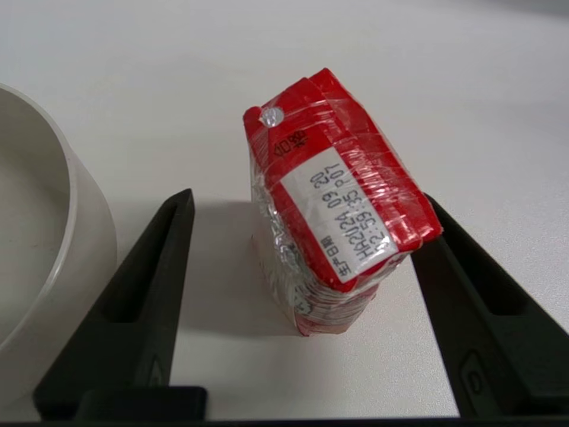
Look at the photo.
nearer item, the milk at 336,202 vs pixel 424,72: the milk at 336,202
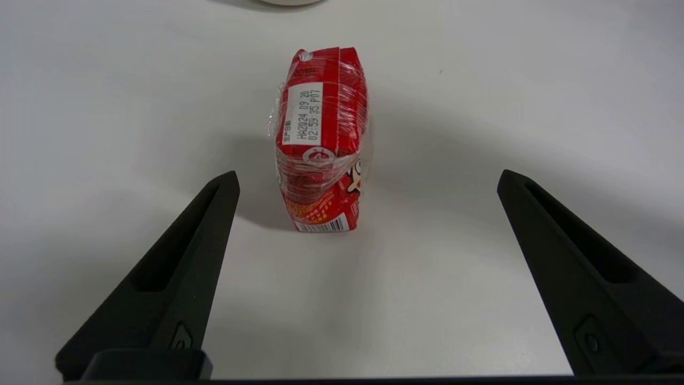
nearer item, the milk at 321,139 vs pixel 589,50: the milk at 321,139
